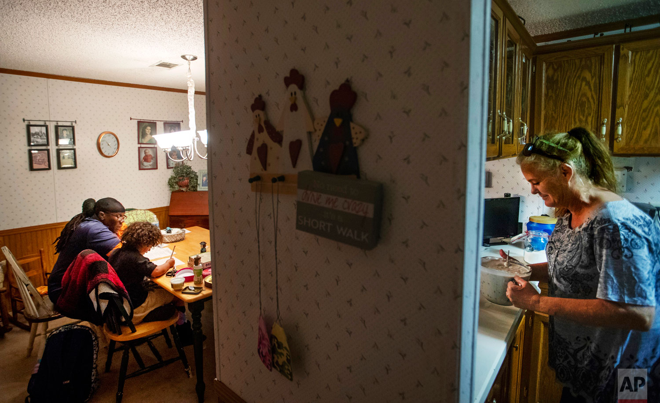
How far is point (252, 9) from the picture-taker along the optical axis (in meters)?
1.12

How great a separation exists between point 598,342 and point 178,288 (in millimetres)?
2332

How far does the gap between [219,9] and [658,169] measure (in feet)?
9.74

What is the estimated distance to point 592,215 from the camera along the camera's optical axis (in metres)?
1.24

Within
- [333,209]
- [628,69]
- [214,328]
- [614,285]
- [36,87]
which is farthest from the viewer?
[36,87]

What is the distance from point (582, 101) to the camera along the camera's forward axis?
2.37 metres

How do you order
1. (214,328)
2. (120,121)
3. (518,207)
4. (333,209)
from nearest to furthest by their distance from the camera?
(333,209) → (214,328) → (518,207) → (120,121)

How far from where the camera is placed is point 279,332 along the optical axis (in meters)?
1.09

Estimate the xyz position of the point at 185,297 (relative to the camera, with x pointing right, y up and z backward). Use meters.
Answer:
(-0.96, -0.63, -2.32)

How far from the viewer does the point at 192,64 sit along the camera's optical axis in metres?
3.95

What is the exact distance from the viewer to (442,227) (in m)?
0.76

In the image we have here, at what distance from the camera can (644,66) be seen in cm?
215

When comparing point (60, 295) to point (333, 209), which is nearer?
point (333, 209)

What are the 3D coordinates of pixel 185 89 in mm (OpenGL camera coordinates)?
(-2371, 1833, -5727)

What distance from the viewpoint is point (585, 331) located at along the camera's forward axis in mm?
1328

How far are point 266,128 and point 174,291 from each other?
179cm

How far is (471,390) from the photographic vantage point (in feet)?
2.72

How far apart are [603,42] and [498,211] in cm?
127

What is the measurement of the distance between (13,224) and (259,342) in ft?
15.5

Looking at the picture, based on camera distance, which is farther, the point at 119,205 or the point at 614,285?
the point at 119,205

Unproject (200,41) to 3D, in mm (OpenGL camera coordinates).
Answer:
(-1155, 1429, -3123)

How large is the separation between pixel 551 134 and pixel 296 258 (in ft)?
3.73

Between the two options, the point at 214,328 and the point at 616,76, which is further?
the point at 616,76
